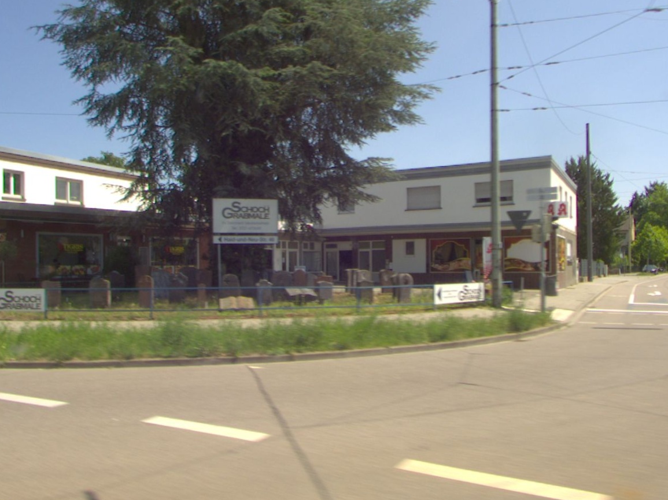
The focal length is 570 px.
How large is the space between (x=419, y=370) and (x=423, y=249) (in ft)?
90.3

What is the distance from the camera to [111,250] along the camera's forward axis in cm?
2444

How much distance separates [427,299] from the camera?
2010 cm

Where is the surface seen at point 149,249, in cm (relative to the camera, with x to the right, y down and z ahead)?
(-960, -3, 2905)

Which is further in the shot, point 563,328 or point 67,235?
point 67,235

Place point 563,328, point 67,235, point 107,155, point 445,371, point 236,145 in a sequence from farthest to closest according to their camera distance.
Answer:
1. point 107,155
2. point 67,235
3. point 236,145
4. point 563,328
5. point 445,371

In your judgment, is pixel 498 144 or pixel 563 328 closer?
pixel 563 328

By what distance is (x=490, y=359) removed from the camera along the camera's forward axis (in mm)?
10377

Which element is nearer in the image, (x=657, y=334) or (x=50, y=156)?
(x=657, y=334)

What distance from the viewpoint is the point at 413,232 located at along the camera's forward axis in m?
36.7

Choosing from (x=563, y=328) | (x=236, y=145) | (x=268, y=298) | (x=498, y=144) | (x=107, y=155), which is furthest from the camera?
(x=107, y=155)

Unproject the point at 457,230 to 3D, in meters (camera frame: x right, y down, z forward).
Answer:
(7.34, -1.14, 34.55)

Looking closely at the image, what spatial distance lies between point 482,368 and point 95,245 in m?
26.8

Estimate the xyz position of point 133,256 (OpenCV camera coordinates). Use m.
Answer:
(-8.43, 0.24, 23.50)

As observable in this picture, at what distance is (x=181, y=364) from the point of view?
981cm

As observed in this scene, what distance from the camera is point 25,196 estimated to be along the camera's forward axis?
27.5 meters

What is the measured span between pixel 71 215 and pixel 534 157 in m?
23.6

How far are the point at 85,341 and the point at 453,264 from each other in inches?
1092

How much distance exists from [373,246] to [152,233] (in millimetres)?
16981

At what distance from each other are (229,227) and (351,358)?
11128 mm

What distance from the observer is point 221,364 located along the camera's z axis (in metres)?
9.94

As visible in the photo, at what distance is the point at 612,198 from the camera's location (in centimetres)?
7262

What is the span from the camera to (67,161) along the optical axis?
2949 centimetres
